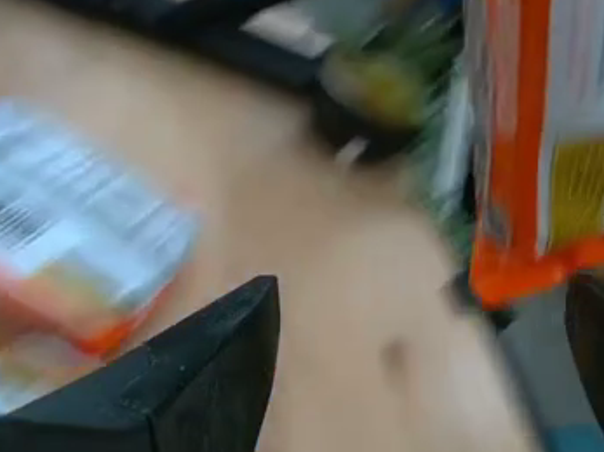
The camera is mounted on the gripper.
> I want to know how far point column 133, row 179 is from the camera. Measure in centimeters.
28.3 cm.
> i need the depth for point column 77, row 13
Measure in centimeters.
42.4 cm.
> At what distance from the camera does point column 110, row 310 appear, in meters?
0.221 m.
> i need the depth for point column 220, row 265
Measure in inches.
12.2 in.
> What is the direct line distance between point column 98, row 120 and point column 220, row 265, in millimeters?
121 mm.
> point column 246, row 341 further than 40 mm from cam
Yes.
